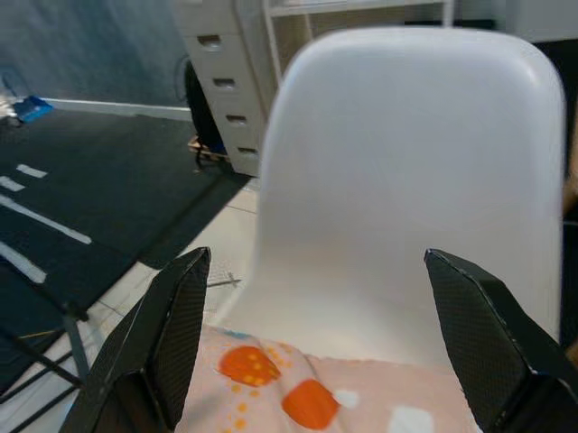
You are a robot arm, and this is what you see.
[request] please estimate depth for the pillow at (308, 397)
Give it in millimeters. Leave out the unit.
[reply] 360
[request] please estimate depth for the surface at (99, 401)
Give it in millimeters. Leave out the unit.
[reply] 61
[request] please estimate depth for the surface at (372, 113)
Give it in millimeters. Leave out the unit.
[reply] 295
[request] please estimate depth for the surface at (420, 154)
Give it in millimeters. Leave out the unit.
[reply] 287
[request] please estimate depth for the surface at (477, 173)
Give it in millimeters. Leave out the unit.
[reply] 268
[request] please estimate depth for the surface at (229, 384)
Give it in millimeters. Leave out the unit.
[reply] 395
